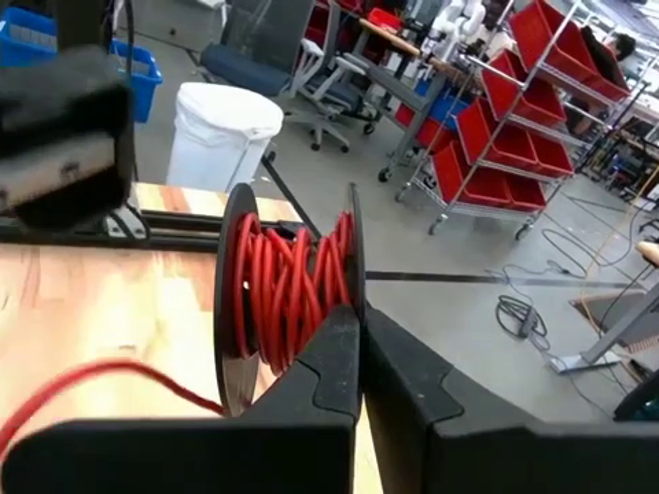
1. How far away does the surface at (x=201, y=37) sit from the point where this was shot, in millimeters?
4499
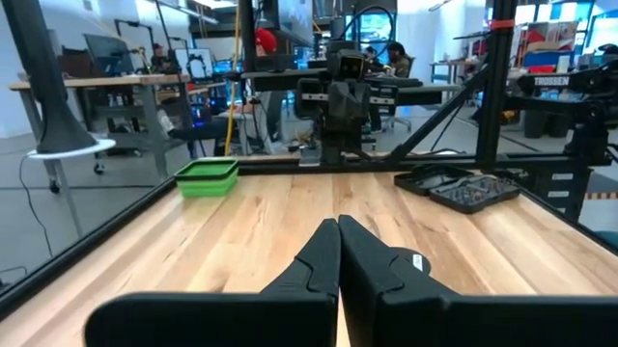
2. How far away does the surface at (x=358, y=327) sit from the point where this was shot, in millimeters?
76
